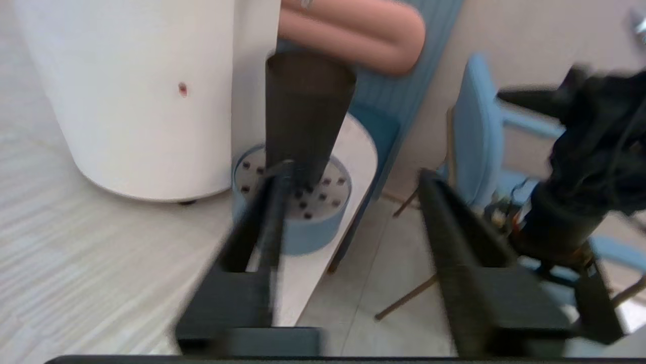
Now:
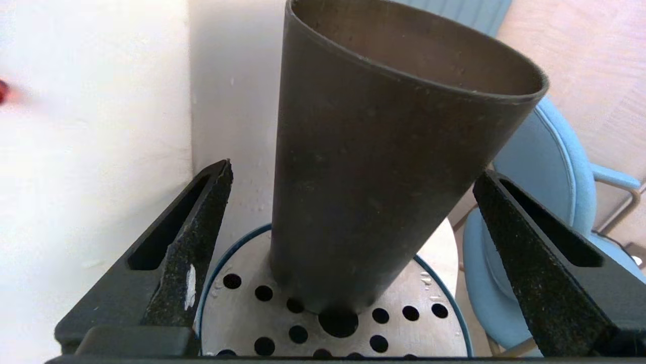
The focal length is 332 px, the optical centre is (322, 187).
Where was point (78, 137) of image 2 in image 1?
[199, 101]
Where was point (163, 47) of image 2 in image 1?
[225, 71]
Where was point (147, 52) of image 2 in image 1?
[220, 73]
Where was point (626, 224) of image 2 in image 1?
hidden
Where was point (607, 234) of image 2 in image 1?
hidden
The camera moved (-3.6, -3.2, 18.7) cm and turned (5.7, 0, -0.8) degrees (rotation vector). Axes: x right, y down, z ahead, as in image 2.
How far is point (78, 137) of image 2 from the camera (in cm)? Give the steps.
In image 1: (199, 101)
Lens distortion: small
With the camera's turn undone = (199, 101) rotated by (-5.7, 0, 0.8) degrees = (202, 134)
Disparity in x = 202 − 78 = 124 px
Pixels from centre = 202 − 322 = -120 px
Depth = (focal length × move right − pixels from centre × move ahead) ÷ disparity = (332 × (-3.6) − (-120) × 18.7) ÷ 124 = (-1195.2 − (-2244)) ÷ 124 = 1048.8 ÷ 124 = 8.5 cm
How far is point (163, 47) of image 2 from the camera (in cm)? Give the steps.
In image 1: (225, 71)
Lens distortion: small
With the camera's turn undone = (225, 71) rotated by (-5.7, 0, 0.8) degrees = (229, 106)
Disparity in x = 229 − 163 = 66 px
Pixels from centre = 229 − 322 = -93 px
Depth = (focal length × move right − pixels from centre × move ahead) ÷ disparity = (332 × (-3.6) − (-93) × 18.7) ÷ 66 = (-1195.2 − (-1739.1)) ÷ 66 = 543.9 ÷ 66 = 8.2 cm
